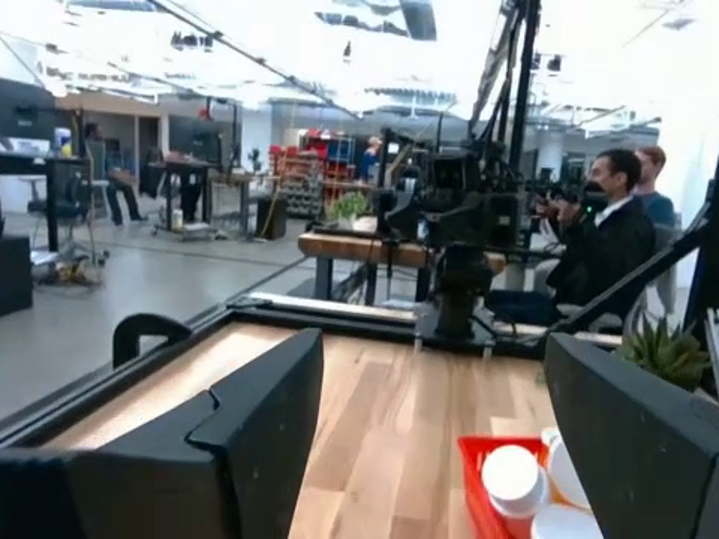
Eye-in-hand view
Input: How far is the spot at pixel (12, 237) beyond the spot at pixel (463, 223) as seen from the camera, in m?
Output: about 2.58 m
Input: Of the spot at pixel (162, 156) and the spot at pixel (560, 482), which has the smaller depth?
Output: the spot at pixel (560, 482)
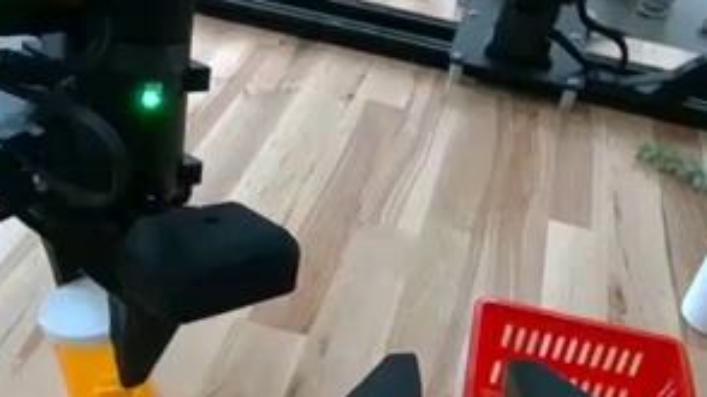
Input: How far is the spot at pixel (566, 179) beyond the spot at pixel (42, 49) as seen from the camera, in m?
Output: about 0.33 m
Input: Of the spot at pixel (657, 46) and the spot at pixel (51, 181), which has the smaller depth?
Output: the spot at pixel (51, 181)
